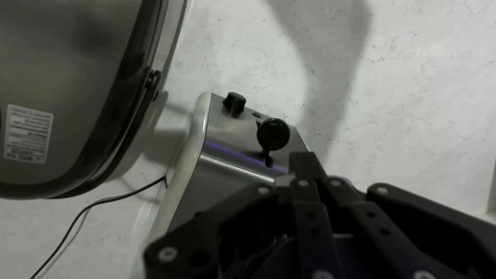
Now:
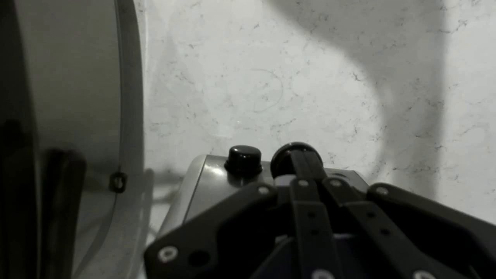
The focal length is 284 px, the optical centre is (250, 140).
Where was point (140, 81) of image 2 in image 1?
[178, 31]
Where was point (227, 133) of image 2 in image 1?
[224, 83]
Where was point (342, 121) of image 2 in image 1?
[297, 96]
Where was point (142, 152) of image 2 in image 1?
[165, 79]
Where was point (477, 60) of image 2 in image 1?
[383, 83]
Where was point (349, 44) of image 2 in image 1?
[315, 50]
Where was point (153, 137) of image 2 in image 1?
[175, 71]
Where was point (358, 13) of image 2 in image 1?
[326, 33]
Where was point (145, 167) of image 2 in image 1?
[164, 89]
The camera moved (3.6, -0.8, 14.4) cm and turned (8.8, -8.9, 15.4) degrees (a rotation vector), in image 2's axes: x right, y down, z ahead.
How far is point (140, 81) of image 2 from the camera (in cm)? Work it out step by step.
Match in image 1: (178, 31)
Lens distortion: small
Without the rotation = (178, 31) rotated by (-8.8, 8.9, -15.4) degrees = (206, 96)
Shift in x = 206 - 140 = 66 px
Pixels from centre = 206 - 250 = -44 px
Depth = (focal length · move right - pixels from centre · move ahead) / shift = (284 · 3.6 - (-44) · 14.4) / 66 = (1022.4 - (-633.6)) / 66 = 1656 / 66 = 25.1 cm
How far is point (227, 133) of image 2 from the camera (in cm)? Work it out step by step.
Match in image 1: (224, 83)
Lens distortion: small
Without the rotation = (224, 83) rotated by (-8.8, 8.9, -15.4) degrees = (260, 130)
Shift in x = 260 - 227 = 33 px
Pixels from centre = 260 - 250 = 10 px
Depth = (focal length · move right - pixels from centre · move ahead) / shift = (284 · 3.6 - 10 · 14.4) / 33 = (1022.4 - 144) / 33 = 878.4 / 33 = 26.6 cm
